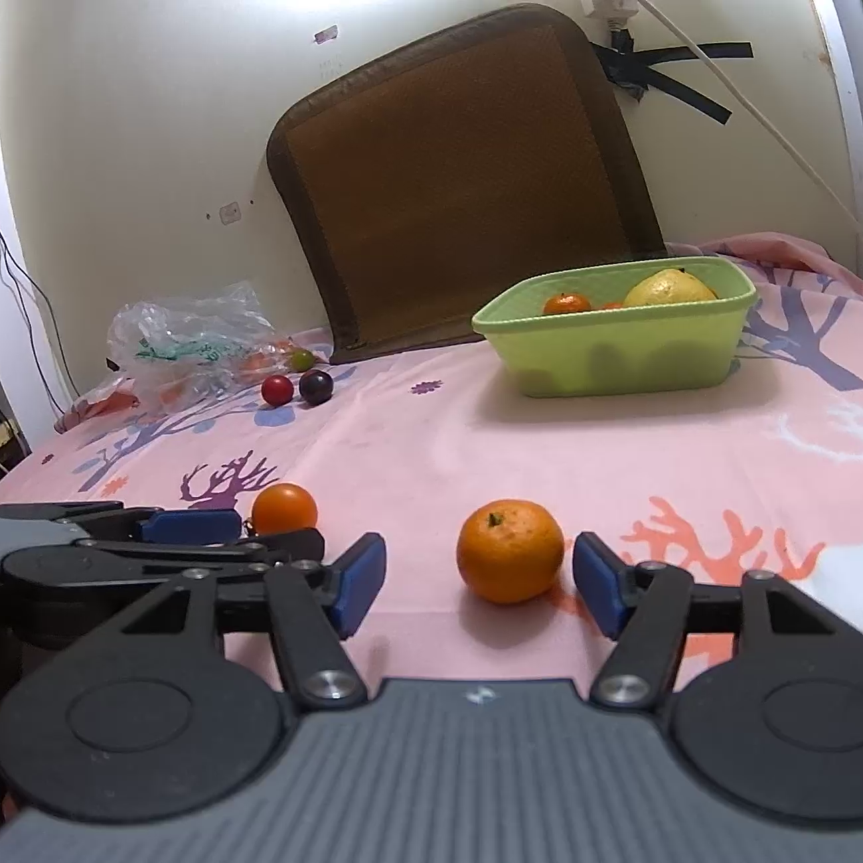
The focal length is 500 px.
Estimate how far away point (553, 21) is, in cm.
36.6
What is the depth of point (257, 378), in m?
0.535
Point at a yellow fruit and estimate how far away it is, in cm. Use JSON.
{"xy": [668, 289], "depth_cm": 25.5}
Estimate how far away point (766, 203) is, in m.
0.424
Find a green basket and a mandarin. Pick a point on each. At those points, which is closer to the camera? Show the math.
Green basket: pixel (622, 346), depth ~ 25.7 cm
Mandarin: pixel (509, 551), depth ~ 15.1 cm
Depths: 15.1 < 25.7
Closer: mandarin
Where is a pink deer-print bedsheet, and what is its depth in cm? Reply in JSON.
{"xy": [688, 452], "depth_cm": 21.0}
